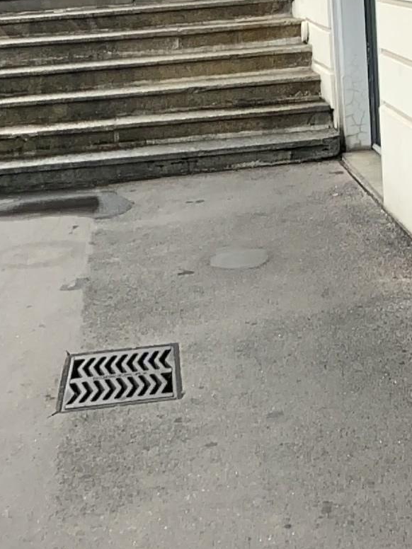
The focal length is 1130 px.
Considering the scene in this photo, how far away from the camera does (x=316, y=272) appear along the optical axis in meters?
4.97

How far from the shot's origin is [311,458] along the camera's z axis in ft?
10.6

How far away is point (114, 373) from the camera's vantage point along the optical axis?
4029 mm

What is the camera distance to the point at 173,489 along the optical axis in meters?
3.14

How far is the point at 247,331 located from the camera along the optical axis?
14.2ft
